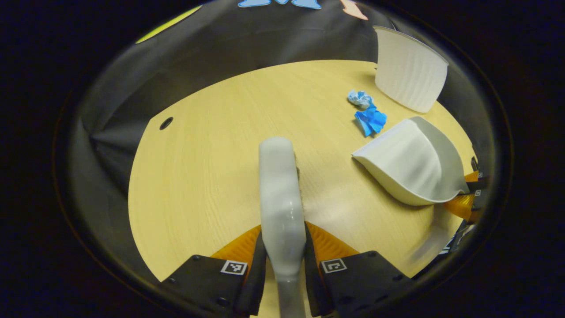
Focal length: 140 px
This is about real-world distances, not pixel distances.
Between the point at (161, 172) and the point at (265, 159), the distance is 24.1 centimetres.
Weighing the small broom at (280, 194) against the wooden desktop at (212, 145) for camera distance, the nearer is the small broom.
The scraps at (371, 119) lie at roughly 20.1 centimetres from the camera.
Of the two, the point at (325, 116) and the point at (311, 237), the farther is the point at (325, 116).
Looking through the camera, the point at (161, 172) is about 20.9 centimetres away.
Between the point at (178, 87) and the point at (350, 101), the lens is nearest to the point at (350, 101).
